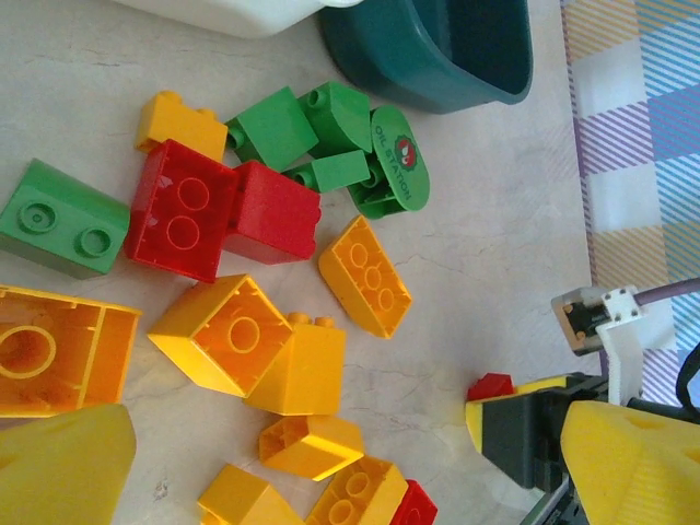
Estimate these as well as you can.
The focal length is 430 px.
If this image were shown on a transparent display and viewed from its front, is the green brick at <61, 224> to the left or right of the large orange-yellow brick at <302, 383>? -> left
After a horizontal flip of the picture, would the large orange-yellow brick at <302, 383> sit further to the right or left than the green brick at <61, 224>? -> left
